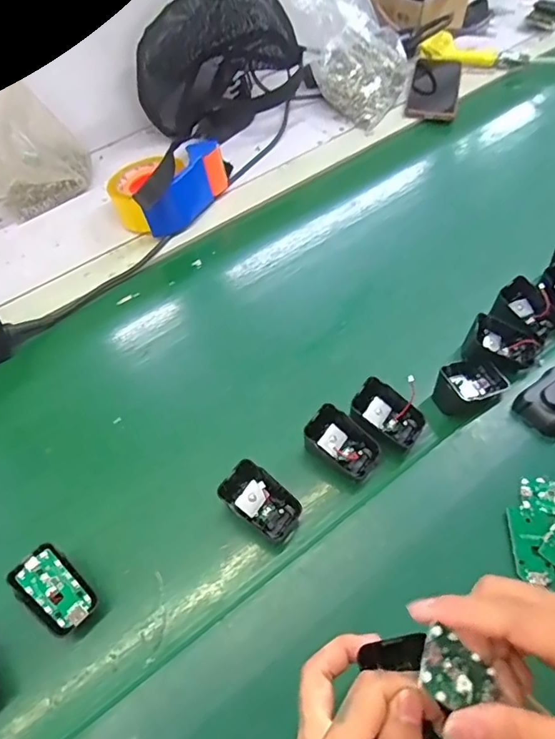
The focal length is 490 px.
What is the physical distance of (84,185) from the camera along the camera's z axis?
0.730m

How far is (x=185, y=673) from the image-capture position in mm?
357

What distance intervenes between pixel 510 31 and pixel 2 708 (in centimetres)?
126.0

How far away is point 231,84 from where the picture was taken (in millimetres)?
854

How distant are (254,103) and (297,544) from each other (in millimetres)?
705

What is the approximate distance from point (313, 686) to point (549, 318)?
0.453 metres

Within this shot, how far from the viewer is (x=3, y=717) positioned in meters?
0.352

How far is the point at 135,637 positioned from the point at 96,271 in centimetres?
43.4

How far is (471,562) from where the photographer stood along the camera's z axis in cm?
40.6

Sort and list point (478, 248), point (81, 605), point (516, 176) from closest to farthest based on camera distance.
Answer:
point (81, 605), point (516, 176), point (478, 248)

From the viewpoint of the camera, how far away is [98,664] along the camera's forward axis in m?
0.373

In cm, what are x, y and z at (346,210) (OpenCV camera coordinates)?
(9.4, -21.6, 69.1)

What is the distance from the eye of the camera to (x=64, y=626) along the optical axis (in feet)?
1.227

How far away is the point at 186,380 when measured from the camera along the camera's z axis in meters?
0.566

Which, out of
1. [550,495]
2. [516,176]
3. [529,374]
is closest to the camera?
[550,495]

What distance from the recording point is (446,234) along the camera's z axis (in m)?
1.130

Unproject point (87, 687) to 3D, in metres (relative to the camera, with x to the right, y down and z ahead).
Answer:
(-0.147, 0.246, 0.364)

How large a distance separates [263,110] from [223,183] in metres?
0.206

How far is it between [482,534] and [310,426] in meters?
0.173

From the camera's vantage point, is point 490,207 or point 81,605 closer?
point 81,605

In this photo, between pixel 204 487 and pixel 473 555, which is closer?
pixel 473 555

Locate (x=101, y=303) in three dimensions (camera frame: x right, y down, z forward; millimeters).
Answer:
(-216, -80, 602)
